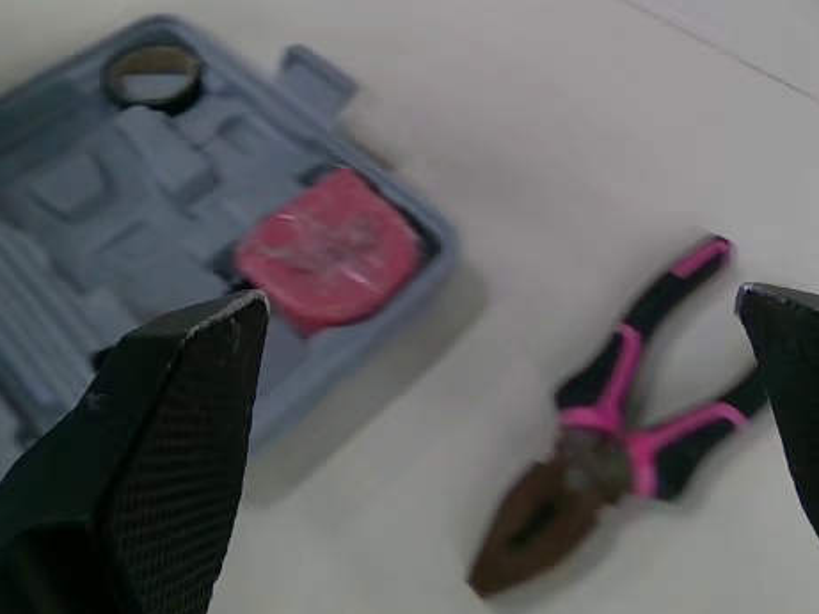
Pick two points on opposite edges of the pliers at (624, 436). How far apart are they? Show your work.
Actual size: about 4.9 cm
Edges: (564, 381), (683, 490)
Apparent size = sqrt((683 - 564)^2 + (490 - 381)^2) = 161 px
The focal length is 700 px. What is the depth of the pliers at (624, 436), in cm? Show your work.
Depth = focal length * actual size / apparent size = 700 * 4.9 / 161 = 21.3 cm
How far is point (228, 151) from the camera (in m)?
0.29
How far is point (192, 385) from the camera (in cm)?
7.4
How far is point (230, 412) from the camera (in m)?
0.09
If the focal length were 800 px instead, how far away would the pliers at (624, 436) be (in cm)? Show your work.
Depth = focal length * actual size / apparent size = 800 * 4.9 / 161 = 24.3 cm
